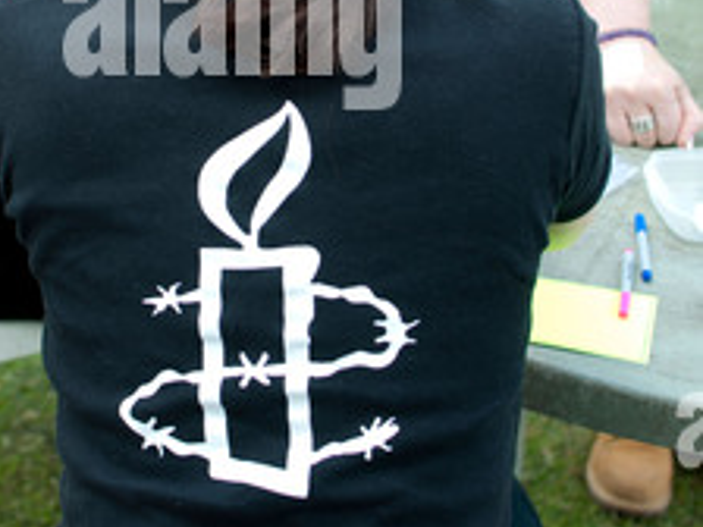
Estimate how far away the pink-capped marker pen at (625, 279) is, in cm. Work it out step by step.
Edges: (629, 248), (624, 320)
Physical size across the line of sight ≈ 6.6 cm
Size in pixels = √((629 - 624)² + (320 - 248)²) = 72 px
Focal length ≈ 1570 px
Depth = focal length · physical size / size in pixels = 1570 · 6.6 / 72 = 143.9 cm
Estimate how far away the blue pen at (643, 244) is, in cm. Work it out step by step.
Edges: (638, 212), (647, 284)
Physical size across the line of sight ≈ 6.8 cm
Size in pixels = √((647 - 638)² + (284 - 212)²) = 73 px
Depth = focal length · physical size / size in pixels = 1570 · 6.8 / 73 = 146.2 cm
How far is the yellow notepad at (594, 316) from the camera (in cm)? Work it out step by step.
Edges: (532, 312), (654, 331)
Physical size across the line of sight ≈ 10.8 cm
Size in pixels = √((654 - 532)² + (331 - 312)²) = 123 px
Depth = focal length · physical size / size in pixels = 1570 · 10.8 / 123 = 137.9 cm
